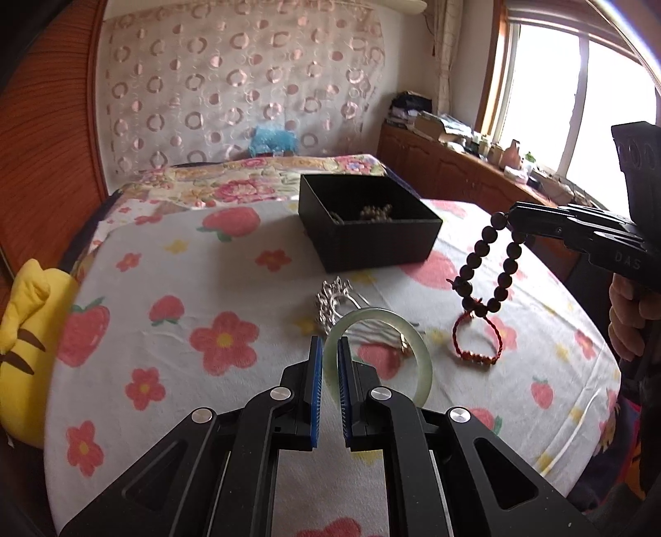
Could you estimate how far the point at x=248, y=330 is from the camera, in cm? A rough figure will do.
~19 cm

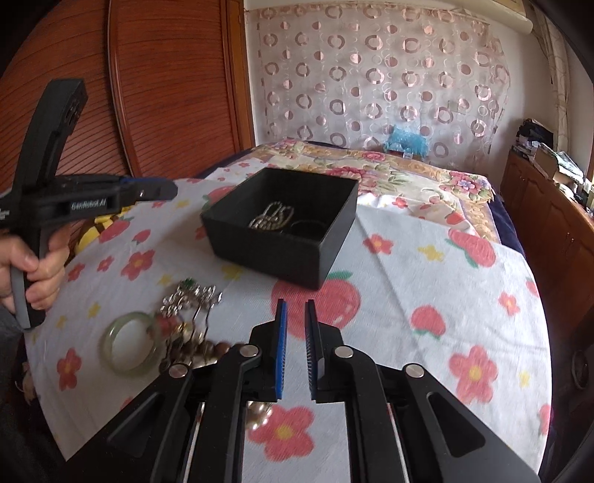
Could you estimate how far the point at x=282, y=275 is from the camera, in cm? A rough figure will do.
~21 cm

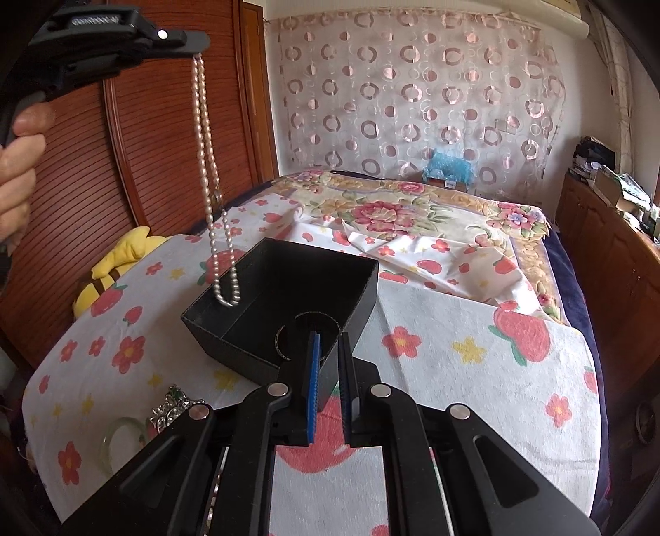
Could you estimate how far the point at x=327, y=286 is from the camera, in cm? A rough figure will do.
~26 cm

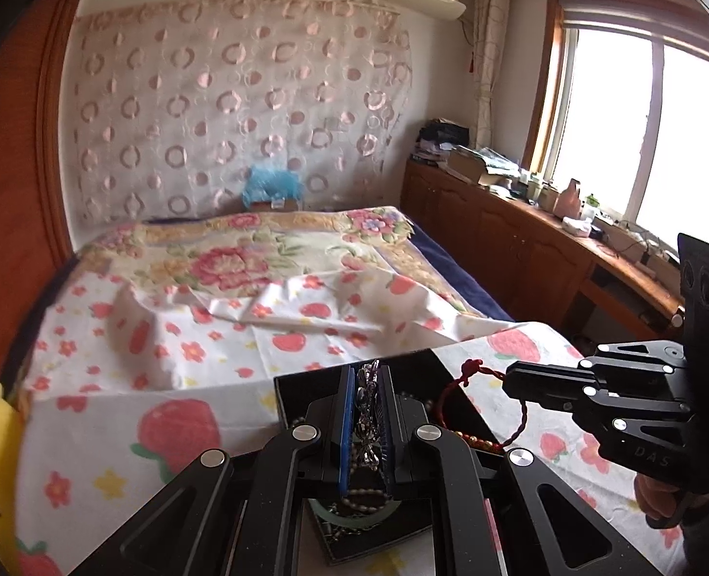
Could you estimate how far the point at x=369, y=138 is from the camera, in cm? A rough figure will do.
~186 cm

